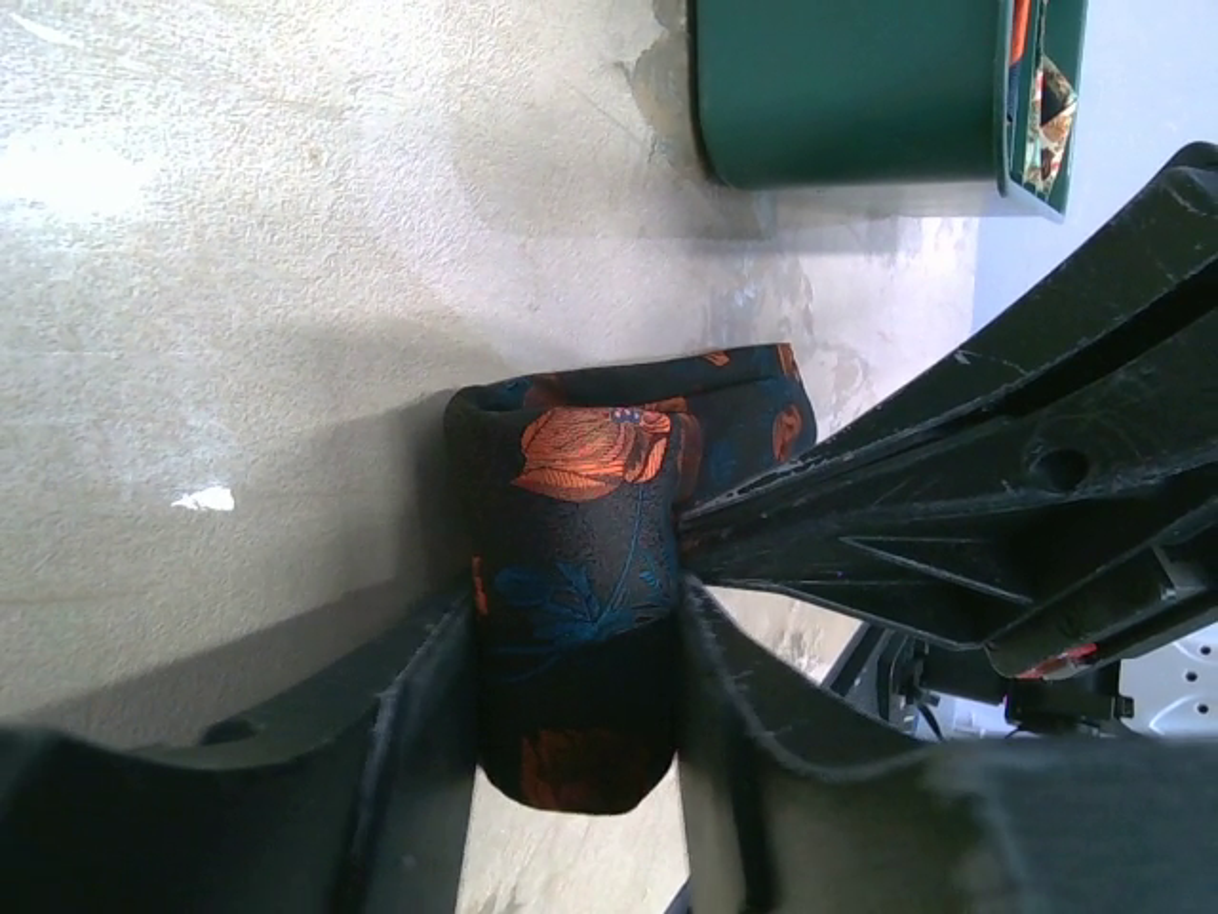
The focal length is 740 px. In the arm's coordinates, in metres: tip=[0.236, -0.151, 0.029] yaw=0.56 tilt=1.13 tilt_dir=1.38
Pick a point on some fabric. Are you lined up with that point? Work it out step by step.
Fabric: at (577, 465)
Spot straight below the gripper: (486, 566)
Gap right in the picture ~ -0.019 m (as if seen from straight overhead; perspective puts the point's pixel right of the landing spot)
Gap up in the picture ~ 0.026 m
Picture right, in the arm's axes = (cos(yaw), sin(yaw)) = (cos(0.56), sin(0.56)) = (0.847, 0.531)
Picture up, in the arm's axes = (-sin(yaw), cos(yaw)) = (-0.531, 0.847)
Move = gap right * picture right + gap up * picture up = -0.019 * (0.847, 0.531) + 0.026 * (-0.531, 0.847) = (-0.030, 0.012) m
Goal = tip + move = (0.236, -0.151) + (-0.030, 0.012) = (0.206, -0.139) m
Distance to move = sqrt((-0.030)**2 + 0.012**2) = 0.032 m
Lined up (within 0.02 m)? 0.032 >= 0.02, so no
